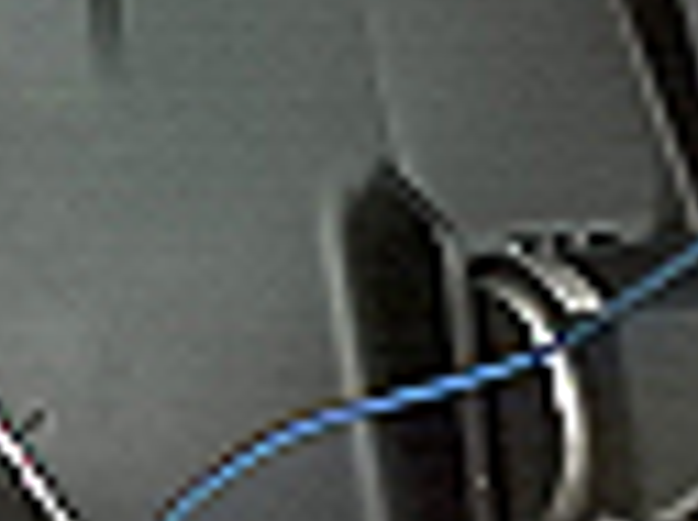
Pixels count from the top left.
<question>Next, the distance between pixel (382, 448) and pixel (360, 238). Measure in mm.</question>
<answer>93 mm.</answer>
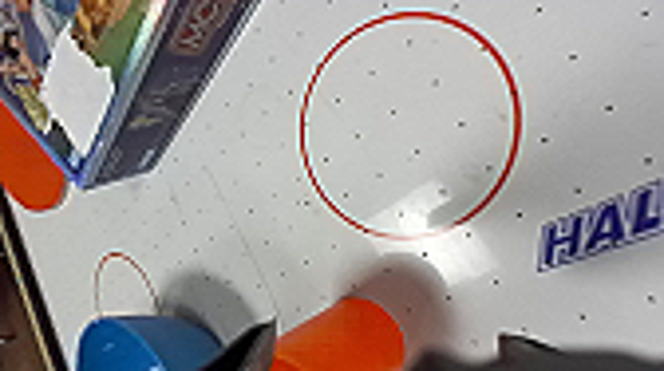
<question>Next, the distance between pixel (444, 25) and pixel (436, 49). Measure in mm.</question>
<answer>11 mm.</answer>
